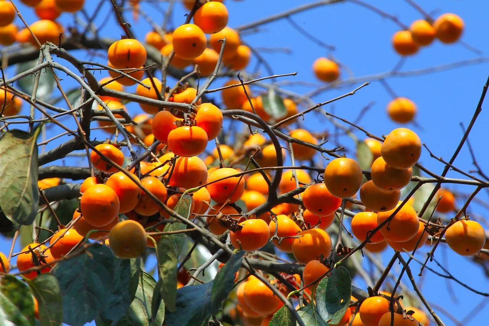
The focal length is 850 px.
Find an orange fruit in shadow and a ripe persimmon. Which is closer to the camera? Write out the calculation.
Orange fruit in shadow: pixel (311, 245), depth ≈ 146.6 cm
Ripe persimmon: pixel (89, 227), depth ≈ 129.7 cm
Depths: 129.7 < 146.6
Closer: ripe persimmon
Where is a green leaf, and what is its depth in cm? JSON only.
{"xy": [86, 284], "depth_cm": 115.4}
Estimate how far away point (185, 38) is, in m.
1.705
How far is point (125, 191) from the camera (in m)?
1.244
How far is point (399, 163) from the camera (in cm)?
130.4
